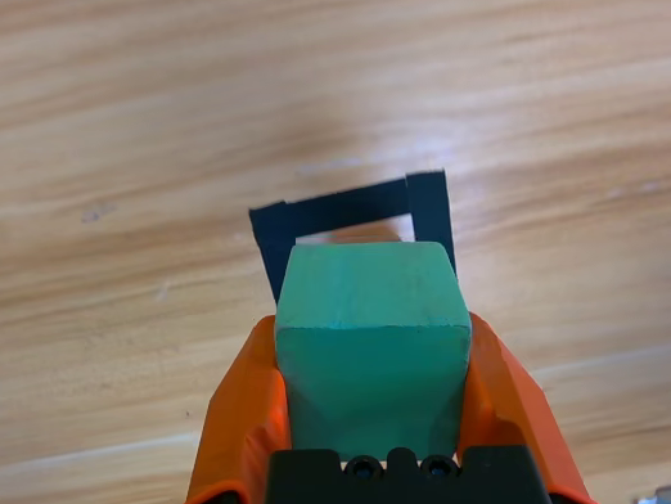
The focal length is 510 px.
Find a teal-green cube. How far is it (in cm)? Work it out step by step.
Location: (372, 332)
Edges: (277, 352), (469, 348)
Apparent span = sqrt((469 - 277)**2 + (352 - 348)**2) = 192 px
Real span ~ 4.4 cm
Distance = focal length * real span / apparent span = 510 * 4.4 / 192 = 11.7 cm
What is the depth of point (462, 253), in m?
0.27
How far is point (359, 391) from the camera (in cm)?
12.3
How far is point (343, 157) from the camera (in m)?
0.25
